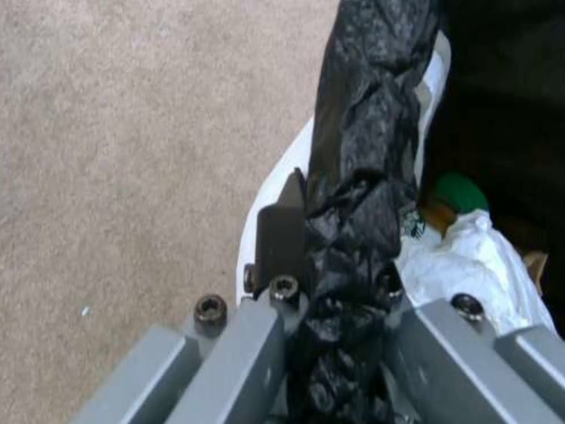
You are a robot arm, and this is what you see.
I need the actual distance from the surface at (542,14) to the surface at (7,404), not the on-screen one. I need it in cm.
45.4 cm
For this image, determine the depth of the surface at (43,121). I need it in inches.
17.4 in
